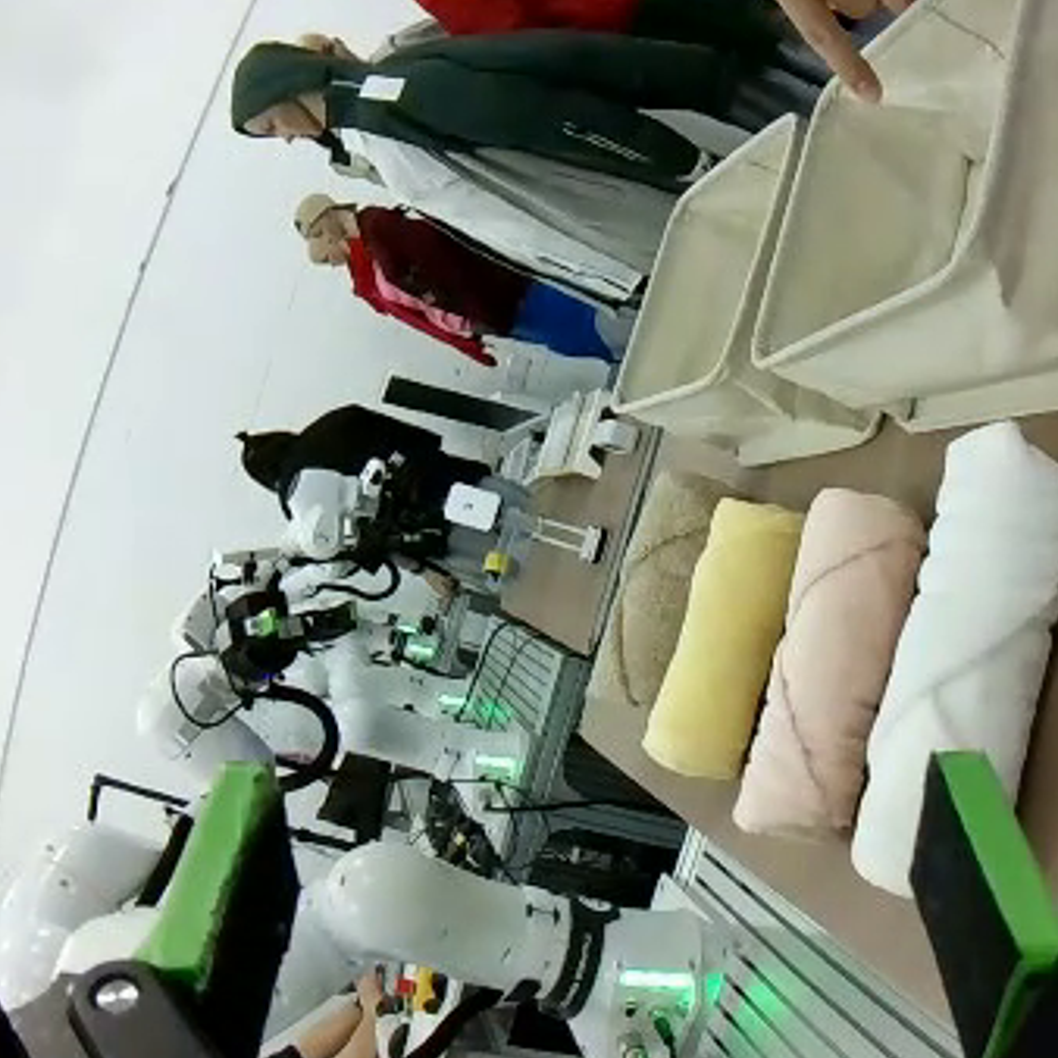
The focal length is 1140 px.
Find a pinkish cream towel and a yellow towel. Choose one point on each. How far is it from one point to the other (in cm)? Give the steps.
Pinkish cream towel: pixel (859, 546), depth ≈ 66.6 cm
Yellow towel: pixel (705, 708), depth ≈ 82.5 cm
Gap in the image plane ≈ 15.2 cm
Depth gap = 82.5 − 66.6 = 15.9 cm
Distance = √(gap in the image plane² + depth gap²) = √(15.2² + 15.9²) = 22.0 cm
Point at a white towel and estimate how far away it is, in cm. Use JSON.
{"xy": [1012, 530], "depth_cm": 50.9}
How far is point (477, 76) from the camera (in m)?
2.059
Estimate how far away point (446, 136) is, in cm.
214.5
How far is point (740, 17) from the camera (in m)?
2.375
